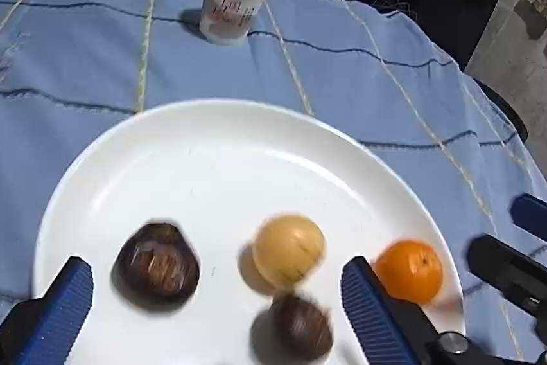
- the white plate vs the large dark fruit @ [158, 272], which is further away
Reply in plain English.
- Between the white plate and the large dark fruit @ [158, 272], the greater distance from the camera belongs to the white plate.
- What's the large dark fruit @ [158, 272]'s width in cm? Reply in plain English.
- The physical width of the large dark fruit @ [158, 272] comes out to 4.1 cm.
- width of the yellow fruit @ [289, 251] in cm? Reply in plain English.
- The true width of the yellow fruit @ [289, 251] is 4.2 cm.
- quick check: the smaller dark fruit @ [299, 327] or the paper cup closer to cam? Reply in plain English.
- Looking at the smaller dark fruit @ [299, 327] and the paper cup, the camera sits closer to the smaller dark fruit.
